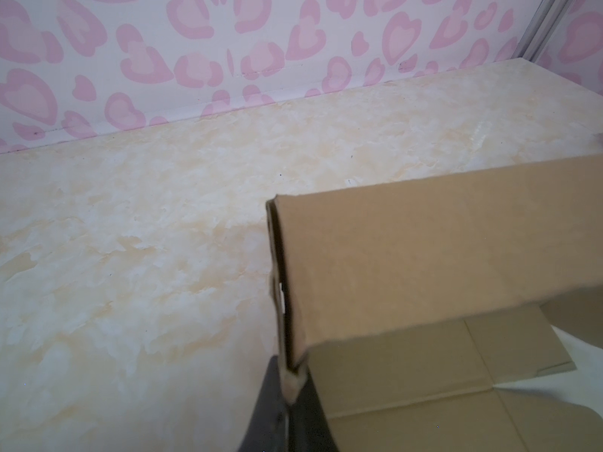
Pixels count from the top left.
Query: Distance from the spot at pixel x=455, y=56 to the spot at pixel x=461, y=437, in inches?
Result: 24 inches
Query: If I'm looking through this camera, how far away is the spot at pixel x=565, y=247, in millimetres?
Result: 79 millimetres
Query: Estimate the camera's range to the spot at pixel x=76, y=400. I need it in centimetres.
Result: 18 centimetres
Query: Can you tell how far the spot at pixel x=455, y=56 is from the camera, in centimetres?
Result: 53 centimetres
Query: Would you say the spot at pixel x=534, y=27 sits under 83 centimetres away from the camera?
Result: yep
